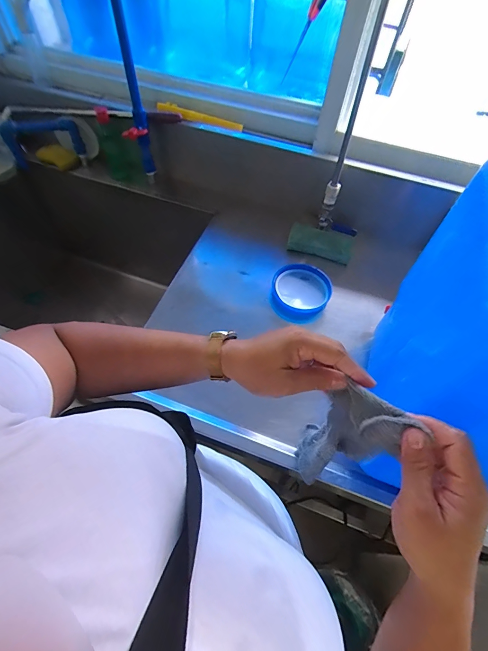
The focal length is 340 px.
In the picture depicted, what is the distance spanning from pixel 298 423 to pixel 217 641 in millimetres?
423

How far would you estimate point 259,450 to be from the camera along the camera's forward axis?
0.546 metres

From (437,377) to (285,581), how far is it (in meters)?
0.227

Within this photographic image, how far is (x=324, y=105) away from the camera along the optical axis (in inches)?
27.83

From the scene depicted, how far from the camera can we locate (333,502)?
852 mm

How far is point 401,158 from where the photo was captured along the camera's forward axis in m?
0.841

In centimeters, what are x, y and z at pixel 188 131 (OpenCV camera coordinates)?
(-12.8, -44.9, 78.6)

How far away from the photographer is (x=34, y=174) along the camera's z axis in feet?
2.961

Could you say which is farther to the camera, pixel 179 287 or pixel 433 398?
pixel 179 287

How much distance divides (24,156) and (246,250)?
25.16 inches

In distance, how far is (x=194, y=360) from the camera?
35.5 cm

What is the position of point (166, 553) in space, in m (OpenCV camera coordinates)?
(-0.048, 0.140, 0.205)

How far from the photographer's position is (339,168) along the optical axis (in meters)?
0.688

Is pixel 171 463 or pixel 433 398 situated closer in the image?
pixel 171 463

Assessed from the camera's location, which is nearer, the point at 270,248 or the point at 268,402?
the point at 268,402

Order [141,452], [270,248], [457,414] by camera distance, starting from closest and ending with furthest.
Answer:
1. [141,452]
2. [457,414]
3. [270,248]

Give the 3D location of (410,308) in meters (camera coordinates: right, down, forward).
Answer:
(0.227, -0.022, 0.467)

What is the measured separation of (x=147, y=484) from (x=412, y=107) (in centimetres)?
231.0

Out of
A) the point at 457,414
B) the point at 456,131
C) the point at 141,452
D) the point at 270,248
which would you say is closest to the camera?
the point at 141,452

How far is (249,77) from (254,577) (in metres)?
1.107

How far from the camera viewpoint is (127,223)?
121.6 centimetres

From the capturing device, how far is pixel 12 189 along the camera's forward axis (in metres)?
0.908

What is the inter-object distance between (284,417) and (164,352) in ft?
1.015
